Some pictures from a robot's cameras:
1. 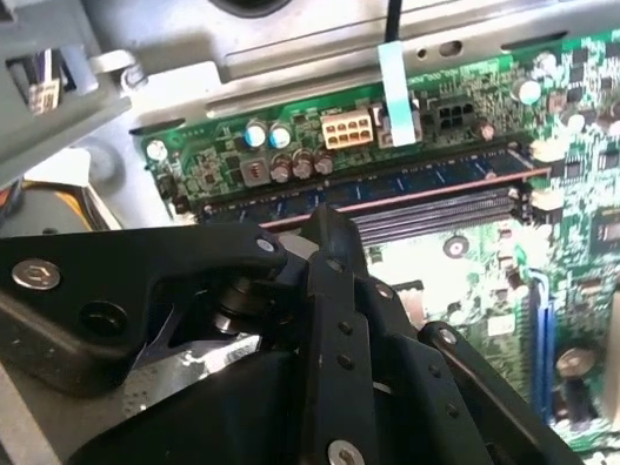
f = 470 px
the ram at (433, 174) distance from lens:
0.177 metres
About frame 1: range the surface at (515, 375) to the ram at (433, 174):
0.143 metres
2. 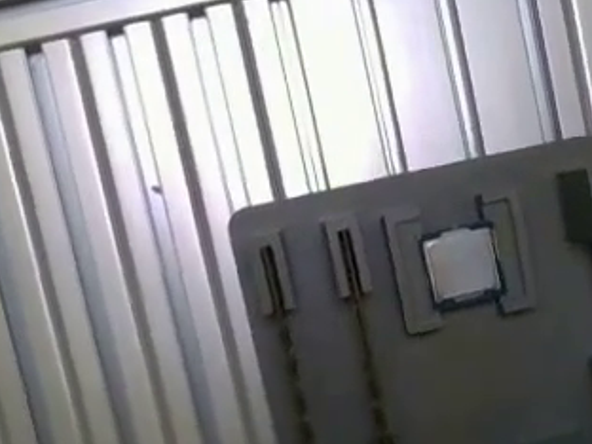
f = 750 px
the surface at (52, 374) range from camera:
0.367 metres
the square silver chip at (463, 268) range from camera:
0.351 metres
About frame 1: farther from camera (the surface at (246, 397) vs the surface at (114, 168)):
The surface at (114, 168)
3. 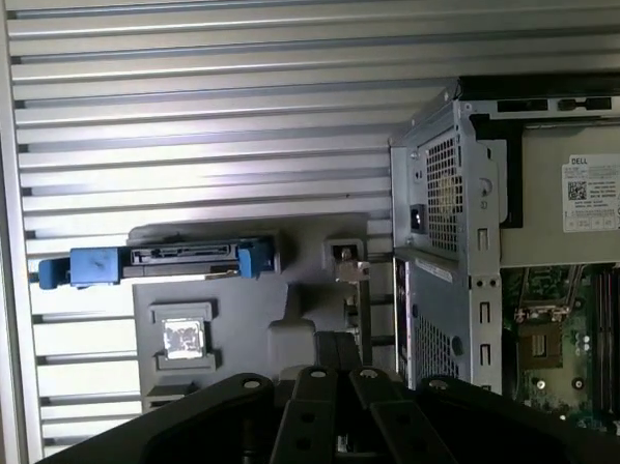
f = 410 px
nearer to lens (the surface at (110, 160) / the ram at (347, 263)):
The ram at (347, 263)
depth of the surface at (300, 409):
0.093 metres
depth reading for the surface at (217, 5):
0.367 metres
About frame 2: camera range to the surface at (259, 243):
0.342 metres
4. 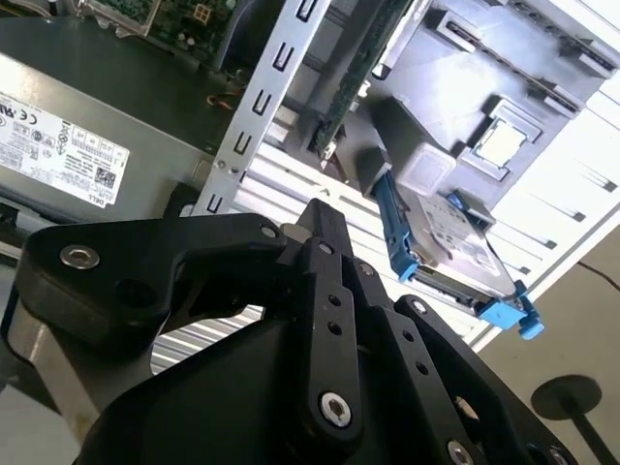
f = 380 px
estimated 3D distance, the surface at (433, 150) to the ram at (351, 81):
0.099 metres
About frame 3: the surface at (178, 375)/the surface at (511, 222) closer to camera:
The surface at (511, 222)
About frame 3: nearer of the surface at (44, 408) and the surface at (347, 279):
The surface at (347, 279)
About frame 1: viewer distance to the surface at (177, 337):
0.099 metres
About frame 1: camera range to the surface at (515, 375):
0.252 metres
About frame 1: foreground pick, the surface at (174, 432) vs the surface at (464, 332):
The surface at (174, 432)
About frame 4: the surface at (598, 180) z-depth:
0.379 metres
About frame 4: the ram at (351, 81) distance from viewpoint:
0.279 metres
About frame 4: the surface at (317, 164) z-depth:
0.370 metres
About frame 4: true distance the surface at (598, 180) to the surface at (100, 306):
0.456 metres
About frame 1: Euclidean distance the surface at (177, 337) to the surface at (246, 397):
0.032 metres
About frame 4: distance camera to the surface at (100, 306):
0.064 metres
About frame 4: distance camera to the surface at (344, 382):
0.069 metres
